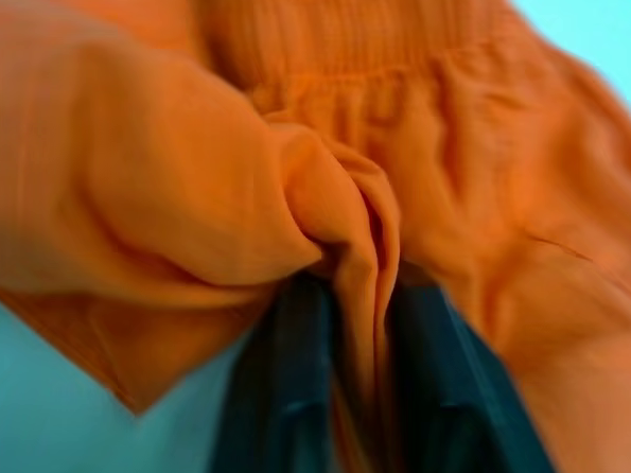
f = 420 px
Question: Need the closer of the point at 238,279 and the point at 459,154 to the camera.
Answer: point at 238,279

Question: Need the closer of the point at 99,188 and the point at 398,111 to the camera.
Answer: point at 99,188

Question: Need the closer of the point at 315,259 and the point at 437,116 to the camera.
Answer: point at 315,259

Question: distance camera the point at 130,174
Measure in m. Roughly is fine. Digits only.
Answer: 0.06

